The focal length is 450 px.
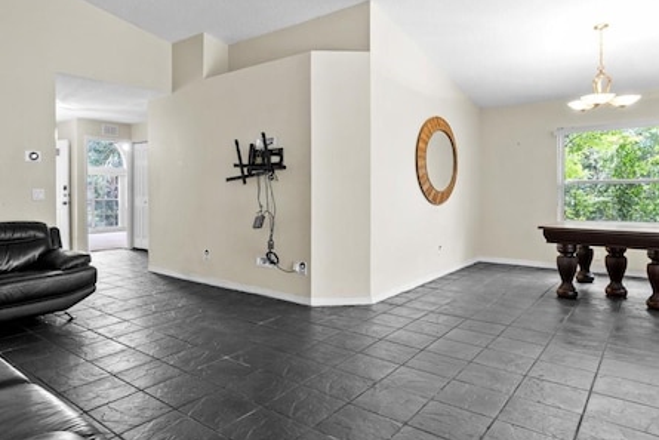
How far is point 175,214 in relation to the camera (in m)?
5.71

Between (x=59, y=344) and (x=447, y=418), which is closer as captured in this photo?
(x=447, y=418)

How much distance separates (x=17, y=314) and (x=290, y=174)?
2700mm

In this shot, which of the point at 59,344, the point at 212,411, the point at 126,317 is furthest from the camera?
the point at 126,317

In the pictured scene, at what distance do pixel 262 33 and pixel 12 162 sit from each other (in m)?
3.03

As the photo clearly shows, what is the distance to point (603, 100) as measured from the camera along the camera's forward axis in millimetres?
4624

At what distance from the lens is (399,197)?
4.97 meters

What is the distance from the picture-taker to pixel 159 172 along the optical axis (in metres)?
5.89

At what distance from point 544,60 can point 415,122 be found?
5.40 feet

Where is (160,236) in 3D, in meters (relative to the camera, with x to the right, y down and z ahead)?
(-2.29, 0.22, 5.91)

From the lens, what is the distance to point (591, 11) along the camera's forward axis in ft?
14.1

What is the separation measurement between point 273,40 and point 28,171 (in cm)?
300

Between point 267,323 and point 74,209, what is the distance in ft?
18.2

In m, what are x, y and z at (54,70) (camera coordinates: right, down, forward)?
(-2.96, -1.60, 4.52)

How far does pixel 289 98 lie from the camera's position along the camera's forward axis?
4.54 meters

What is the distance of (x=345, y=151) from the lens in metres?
4.44

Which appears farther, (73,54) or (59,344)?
(73,54)

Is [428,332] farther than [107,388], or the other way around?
[428,332]

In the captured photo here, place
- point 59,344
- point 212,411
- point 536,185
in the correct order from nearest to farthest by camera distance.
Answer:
point 212,411 < point 59,344 < point 536,185

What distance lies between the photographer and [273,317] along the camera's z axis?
13.2ft

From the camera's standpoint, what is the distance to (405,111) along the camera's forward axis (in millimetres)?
5049

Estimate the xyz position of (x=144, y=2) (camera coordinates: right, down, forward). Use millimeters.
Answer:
(-2024, -2375, 4680)

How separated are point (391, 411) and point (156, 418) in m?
1.20
